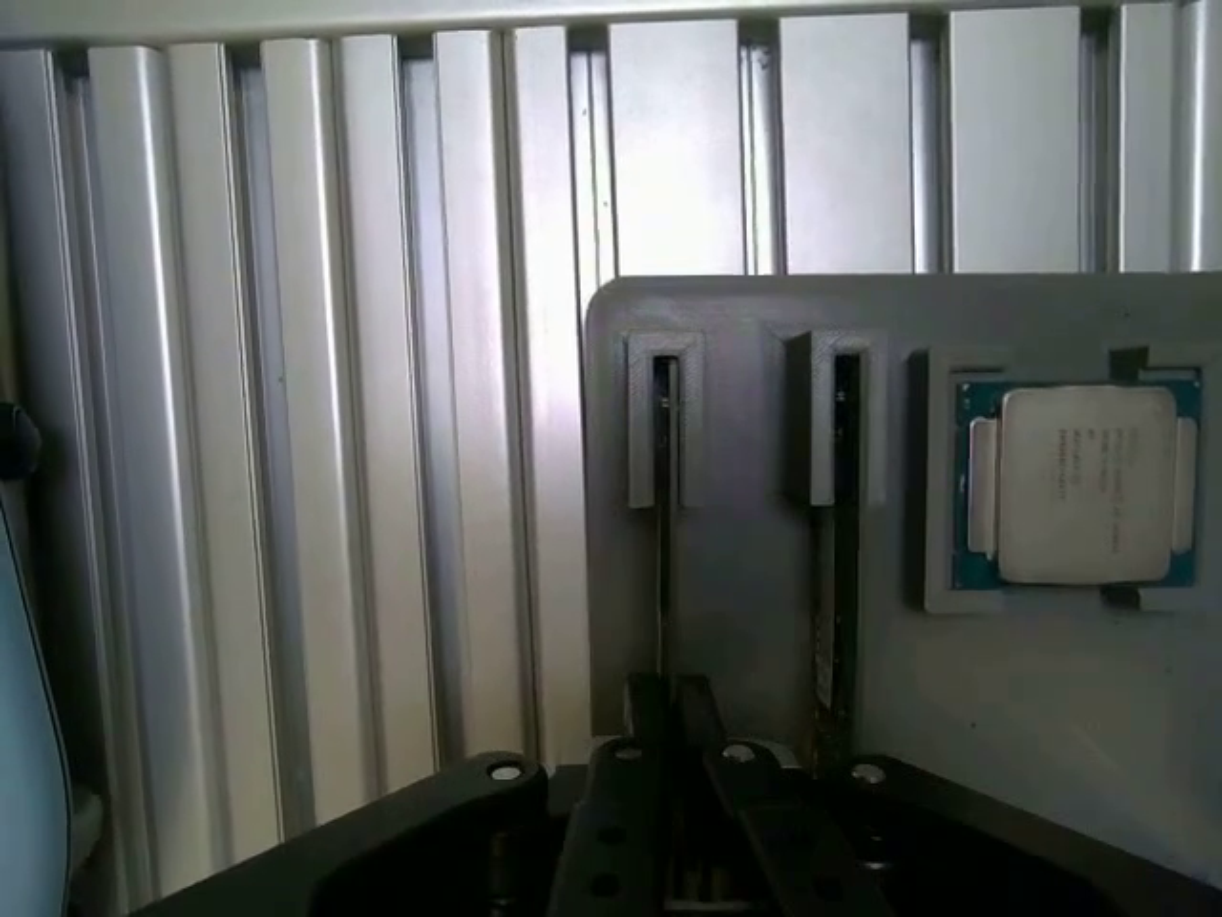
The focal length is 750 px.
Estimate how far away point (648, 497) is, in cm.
15.0
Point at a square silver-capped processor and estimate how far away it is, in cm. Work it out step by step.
Pixel: (1089, 449)
Endpoints: (1086, 386), (1086, 583)
Size in the image = 583 - 386 = 197 px
True size ≈ 4.2 cm
Depth = focal length * true size / size in the image = 750 * 4.2 / 197 = 16.0 cm
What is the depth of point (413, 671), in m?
0.180
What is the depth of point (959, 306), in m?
0.169
